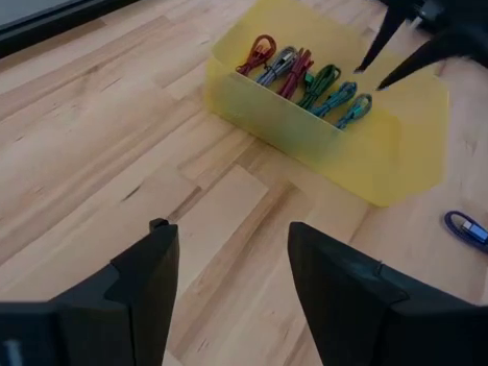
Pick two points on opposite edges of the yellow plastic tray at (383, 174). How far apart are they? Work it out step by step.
Real size ≈ 25.5 cm
Opposite edges: (223, 37), (444, 159)
Size in the image = √((444 - 223)² + (159 - 37)²) = 252 px
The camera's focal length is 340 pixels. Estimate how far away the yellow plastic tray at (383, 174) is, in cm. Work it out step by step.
Depth = focal length × real size / size in the image = 340 × 25.5 / 252 = 34.4 cm
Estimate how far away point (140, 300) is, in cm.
6.3
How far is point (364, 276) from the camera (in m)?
0.069
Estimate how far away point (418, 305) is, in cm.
5.8
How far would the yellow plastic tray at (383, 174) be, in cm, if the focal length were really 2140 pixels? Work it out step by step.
Depth = focal length × real size / size in the image = 2140 × 25.5 / 252 = 216.5 cm
